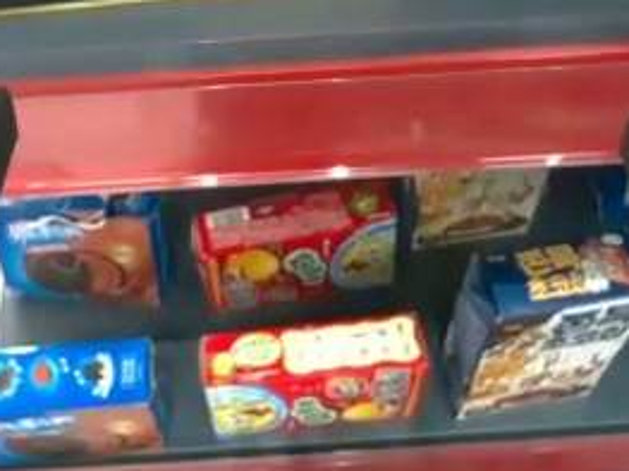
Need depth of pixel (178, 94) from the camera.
22.1 cm

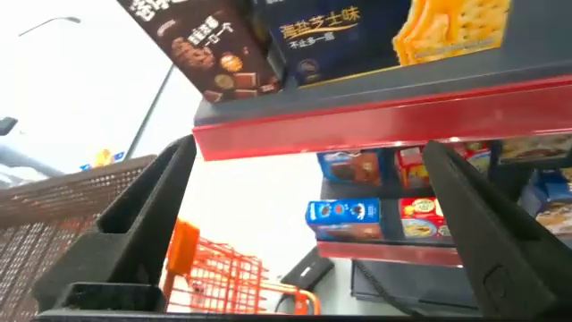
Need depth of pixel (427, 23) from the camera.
18.2 cm

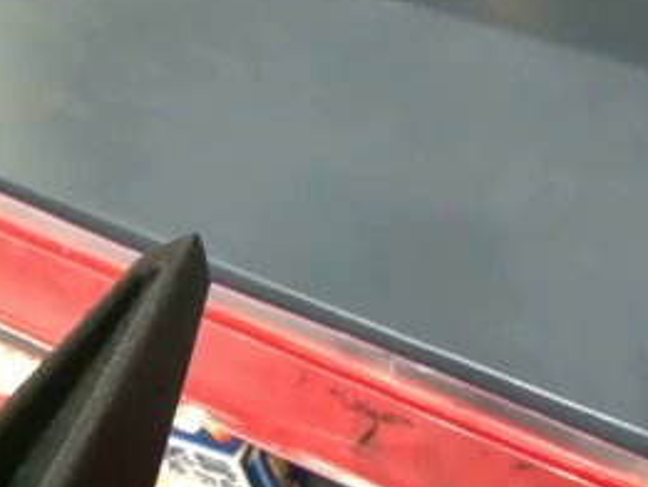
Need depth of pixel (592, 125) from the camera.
26.4 cm

